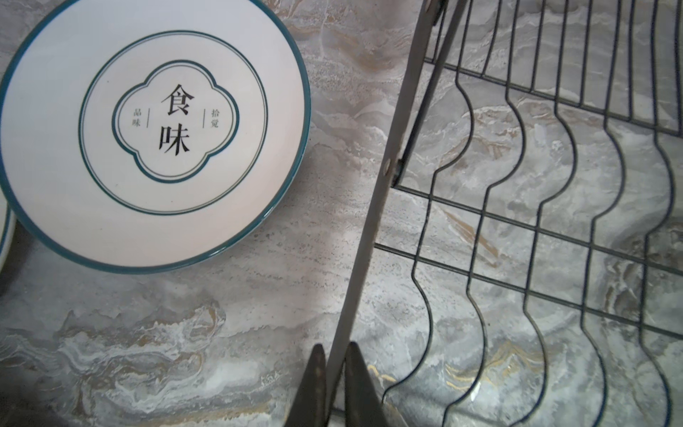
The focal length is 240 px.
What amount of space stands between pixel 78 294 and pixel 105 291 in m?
0.018

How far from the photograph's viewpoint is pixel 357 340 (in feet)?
0.525

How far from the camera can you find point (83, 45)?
17.0 cm

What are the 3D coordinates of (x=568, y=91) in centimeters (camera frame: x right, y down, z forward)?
(19.0, -9.8, 19.5)

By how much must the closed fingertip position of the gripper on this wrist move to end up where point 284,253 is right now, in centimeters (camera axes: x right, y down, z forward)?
(-3.4, -2.9, 7.3)

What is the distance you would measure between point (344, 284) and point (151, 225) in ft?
0.439

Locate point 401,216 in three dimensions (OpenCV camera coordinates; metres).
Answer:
(0.048, -0.003, 0.174)

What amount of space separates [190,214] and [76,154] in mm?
91

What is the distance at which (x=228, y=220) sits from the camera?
0.516 feet

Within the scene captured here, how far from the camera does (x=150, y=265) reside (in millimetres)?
140

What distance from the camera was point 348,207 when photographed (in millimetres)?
174

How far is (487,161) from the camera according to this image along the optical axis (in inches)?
7.19

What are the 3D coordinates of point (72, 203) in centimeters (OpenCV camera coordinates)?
(-17.3, -1.1, 15.7)

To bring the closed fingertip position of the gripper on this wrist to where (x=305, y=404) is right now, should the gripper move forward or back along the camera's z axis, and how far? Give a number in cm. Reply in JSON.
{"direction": "back", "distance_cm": 2.9}

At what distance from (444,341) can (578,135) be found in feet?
0.605

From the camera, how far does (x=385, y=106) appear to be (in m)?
0.187

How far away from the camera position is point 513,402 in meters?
0.158

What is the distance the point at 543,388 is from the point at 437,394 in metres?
0.073

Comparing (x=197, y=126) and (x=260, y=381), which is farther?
(x=197, y=126)

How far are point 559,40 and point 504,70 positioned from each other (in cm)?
5.8

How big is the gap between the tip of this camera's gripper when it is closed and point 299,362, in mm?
76

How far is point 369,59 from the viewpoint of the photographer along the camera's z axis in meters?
0.193

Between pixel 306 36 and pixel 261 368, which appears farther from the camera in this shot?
pixel 306 36

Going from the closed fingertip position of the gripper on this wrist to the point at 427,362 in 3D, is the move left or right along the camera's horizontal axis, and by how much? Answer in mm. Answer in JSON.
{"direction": "right", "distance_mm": 63}
